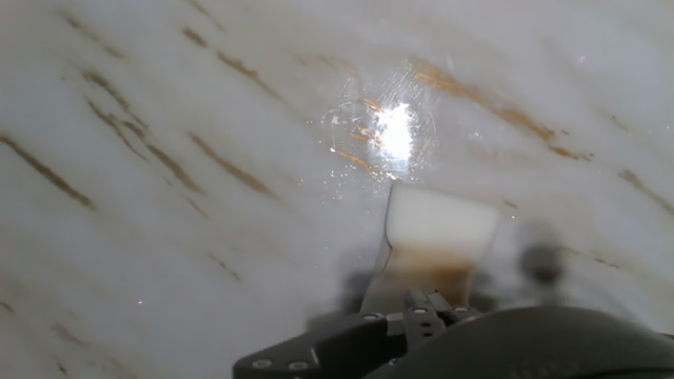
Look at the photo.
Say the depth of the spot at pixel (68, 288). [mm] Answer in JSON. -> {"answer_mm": 333}
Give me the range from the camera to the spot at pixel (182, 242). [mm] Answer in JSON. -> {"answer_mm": 329}
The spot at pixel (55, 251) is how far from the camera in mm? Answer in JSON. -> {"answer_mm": 334}
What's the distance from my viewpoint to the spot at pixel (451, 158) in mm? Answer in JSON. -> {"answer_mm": 318}
